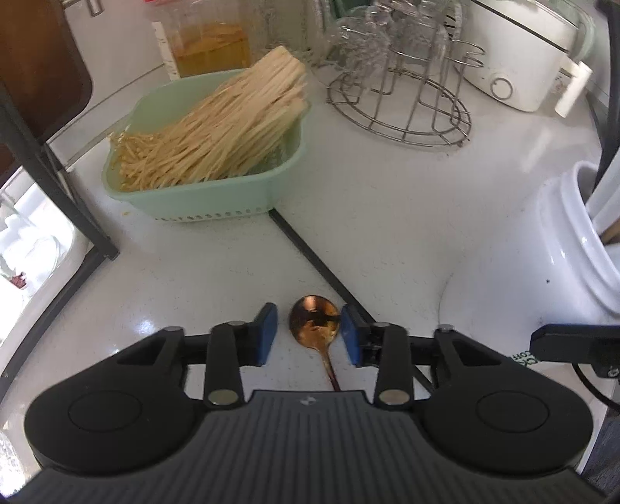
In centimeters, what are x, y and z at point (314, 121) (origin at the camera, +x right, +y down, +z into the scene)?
(0.4, -12.5, 27.5)

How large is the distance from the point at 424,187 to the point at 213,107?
0.18m

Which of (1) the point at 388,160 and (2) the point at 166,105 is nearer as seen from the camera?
(2) the point at 166,105

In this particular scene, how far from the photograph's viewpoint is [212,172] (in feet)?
0.58

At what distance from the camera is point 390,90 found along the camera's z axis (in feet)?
1.01

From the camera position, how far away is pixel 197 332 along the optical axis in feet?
0.56

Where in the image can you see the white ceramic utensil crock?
(574, 248)

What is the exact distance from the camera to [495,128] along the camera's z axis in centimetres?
29.4

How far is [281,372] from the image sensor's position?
0.532 ft

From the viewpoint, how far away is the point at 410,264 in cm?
19.9

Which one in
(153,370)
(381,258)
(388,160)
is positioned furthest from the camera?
(388,160)

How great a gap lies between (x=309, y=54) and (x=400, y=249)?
0.28m

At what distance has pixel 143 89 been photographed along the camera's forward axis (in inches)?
11.02

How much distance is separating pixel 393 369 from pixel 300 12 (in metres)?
0.35

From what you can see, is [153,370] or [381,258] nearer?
[153,370]

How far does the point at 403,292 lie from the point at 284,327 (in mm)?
83

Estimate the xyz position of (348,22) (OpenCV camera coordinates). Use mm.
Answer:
(36, -204, 207)

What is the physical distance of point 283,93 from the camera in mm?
168

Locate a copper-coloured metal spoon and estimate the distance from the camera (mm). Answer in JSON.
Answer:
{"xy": [315, 323], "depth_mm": 165}
